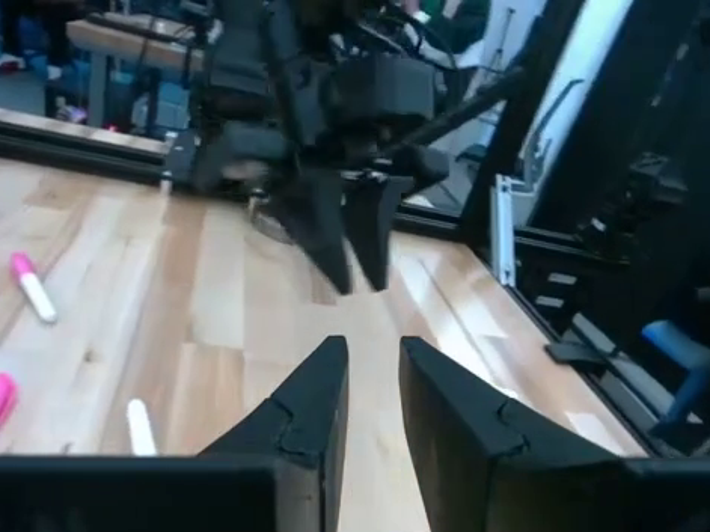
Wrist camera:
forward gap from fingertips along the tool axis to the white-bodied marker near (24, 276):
24 cm
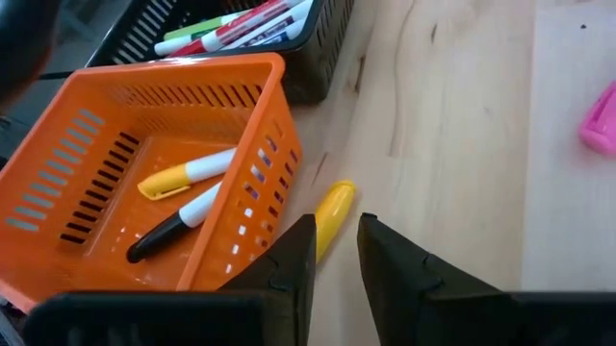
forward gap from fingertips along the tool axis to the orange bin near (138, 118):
11 cm
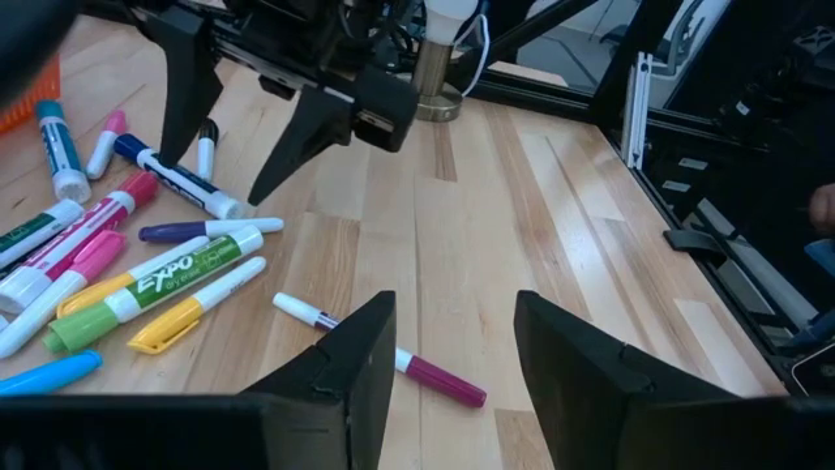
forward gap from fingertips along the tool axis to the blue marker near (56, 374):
6 cm
